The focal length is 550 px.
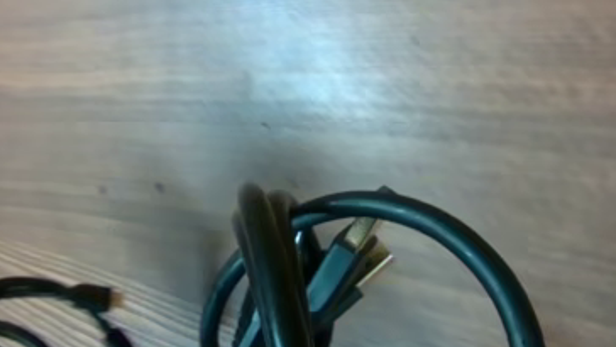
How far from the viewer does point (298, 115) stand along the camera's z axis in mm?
284

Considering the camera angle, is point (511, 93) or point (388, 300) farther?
point (388, 300)

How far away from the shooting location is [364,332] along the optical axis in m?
0.267

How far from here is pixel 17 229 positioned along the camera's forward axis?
1.426ft

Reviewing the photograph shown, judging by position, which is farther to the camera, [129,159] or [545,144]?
[129,159]

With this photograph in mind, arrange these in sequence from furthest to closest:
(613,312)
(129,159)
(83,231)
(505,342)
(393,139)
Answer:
(83,231) > (129,159) > (393,139) > (505,342) > (613,312)

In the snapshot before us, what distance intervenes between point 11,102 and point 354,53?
30.2 centimetres

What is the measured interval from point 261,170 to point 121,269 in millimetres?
140

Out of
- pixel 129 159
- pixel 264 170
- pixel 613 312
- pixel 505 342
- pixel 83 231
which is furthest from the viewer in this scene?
pixel 83 231

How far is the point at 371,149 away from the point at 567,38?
9.4 centimetres

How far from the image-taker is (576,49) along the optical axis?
21.3 centimetres

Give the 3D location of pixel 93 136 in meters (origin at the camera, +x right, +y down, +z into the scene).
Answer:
(-0.146, -0.025, 0.376)

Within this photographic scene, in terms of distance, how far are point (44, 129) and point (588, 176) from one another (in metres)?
0.362

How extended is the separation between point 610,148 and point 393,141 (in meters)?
0.089

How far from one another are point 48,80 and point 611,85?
361 millimetres

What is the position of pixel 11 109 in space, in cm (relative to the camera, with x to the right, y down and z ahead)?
(-23.2, -5.0, 43.0)

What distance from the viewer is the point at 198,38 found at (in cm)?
31.9

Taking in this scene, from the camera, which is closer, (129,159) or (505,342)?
(505,342)

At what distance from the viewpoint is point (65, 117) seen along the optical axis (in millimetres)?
392

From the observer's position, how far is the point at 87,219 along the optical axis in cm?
38.4

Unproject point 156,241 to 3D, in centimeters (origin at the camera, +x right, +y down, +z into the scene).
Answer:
(-9.6, 4.3, 34.6)

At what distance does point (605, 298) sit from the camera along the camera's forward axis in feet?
0.687

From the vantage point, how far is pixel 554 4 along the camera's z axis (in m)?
0.217
